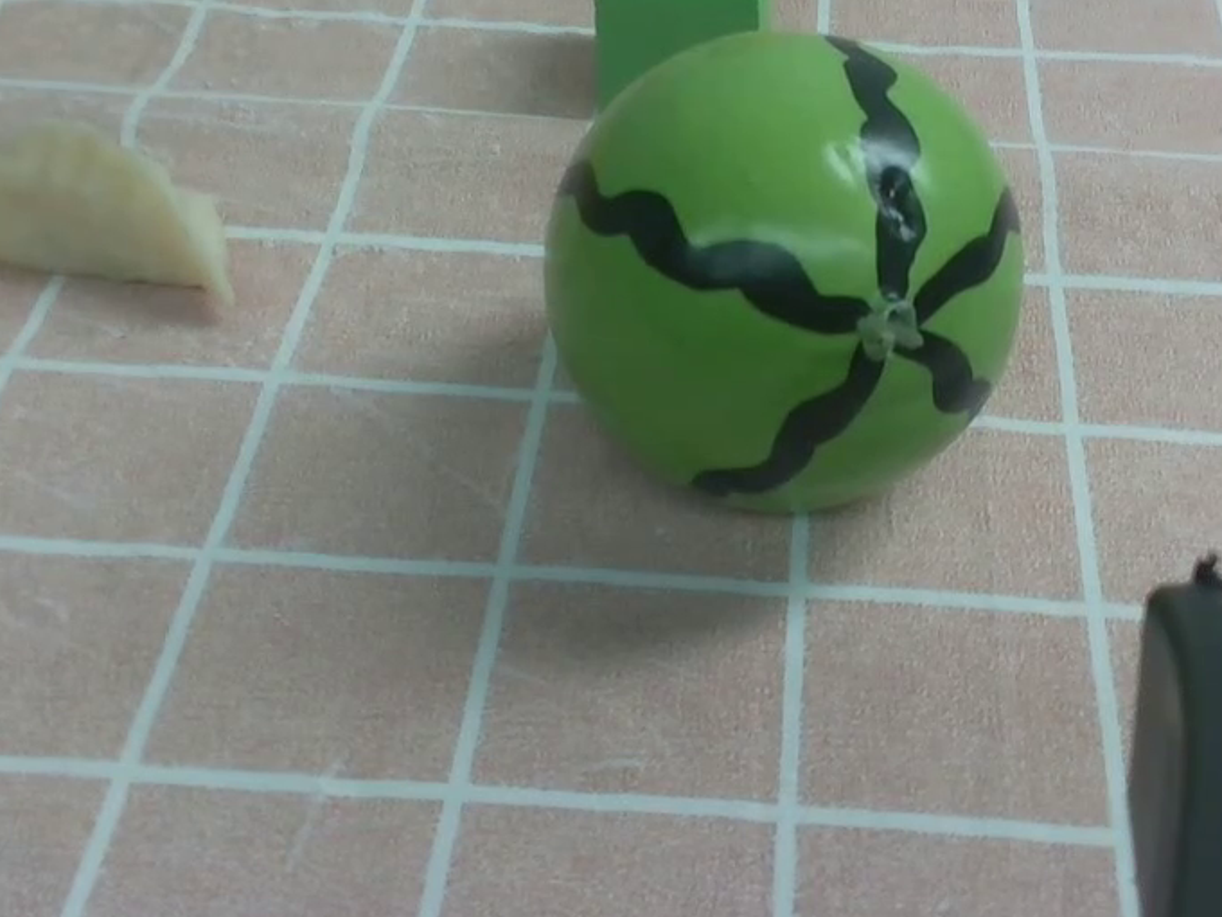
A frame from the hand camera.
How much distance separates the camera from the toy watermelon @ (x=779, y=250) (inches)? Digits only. 9.1
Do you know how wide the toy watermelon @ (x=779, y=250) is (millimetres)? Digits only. 74
